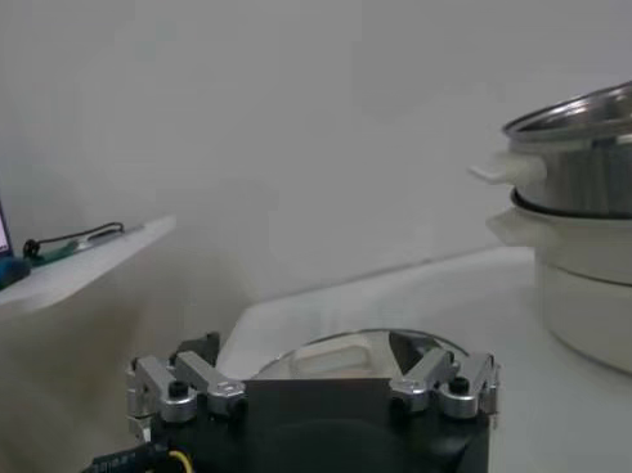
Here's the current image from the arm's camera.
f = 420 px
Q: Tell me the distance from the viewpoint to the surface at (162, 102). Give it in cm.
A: Looks like 73.5 centimetres.
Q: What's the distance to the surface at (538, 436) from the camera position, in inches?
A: 13.5 inches from the camera.
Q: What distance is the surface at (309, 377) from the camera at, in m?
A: Roughly 0.501 metres from the viewpoint.
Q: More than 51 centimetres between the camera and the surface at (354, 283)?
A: yes
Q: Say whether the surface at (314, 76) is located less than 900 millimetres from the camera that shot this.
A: yes
